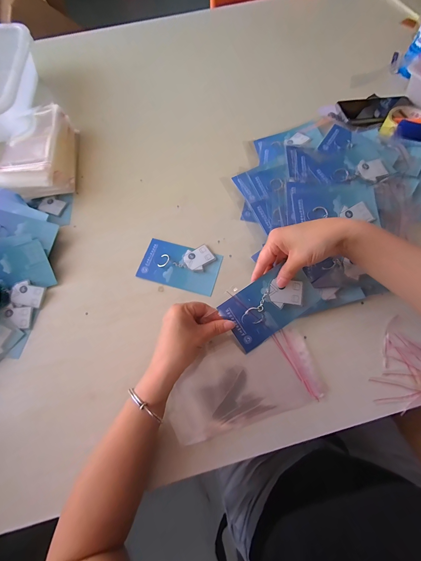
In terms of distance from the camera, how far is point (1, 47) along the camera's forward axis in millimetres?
596

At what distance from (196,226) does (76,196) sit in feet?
0.889

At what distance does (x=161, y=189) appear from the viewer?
1.642 feet

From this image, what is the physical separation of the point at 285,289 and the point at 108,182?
440 mm

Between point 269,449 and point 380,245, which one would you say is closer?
point 380,245

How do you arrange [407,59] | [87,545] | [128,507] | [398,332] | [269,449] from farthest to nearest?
[407,59] → [398,332] → [269,449] → [128,507] → [87,545]

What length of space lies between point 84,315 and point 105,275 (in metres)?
0.076

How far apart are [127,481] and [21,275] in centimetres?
35.5

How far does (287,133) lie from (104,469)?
655 millimetres

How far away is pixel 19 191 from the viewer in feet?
1.548

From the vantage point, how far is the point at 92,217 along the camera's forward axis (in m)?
0.483

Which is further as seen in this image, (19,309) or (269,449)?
(19,309)

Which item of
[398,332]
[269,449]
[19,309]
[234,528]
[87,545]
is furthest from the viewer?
[234,528]

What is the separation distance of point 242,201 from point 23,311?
0.420 m

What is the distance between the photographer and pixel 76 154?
0.543m

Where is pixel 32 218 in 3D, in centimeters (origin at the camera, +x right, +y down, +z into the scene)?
(-32.8, -11.5, 44.7)

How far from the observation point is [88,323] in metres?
0.393

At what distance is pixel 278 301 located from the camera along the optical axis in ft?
1.129

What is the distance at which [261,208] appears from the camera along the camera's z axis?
0.414 meters

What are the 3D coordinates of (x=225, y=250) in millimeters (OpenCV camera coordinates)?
(26, -54, 435)

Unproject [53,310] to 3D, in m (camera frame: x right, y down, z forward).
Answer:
(-0.263, 0.050, 0.406)

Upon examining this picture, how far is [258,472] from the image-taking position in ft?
1.497

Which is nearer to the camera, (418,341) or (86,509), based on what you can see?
(86,509)
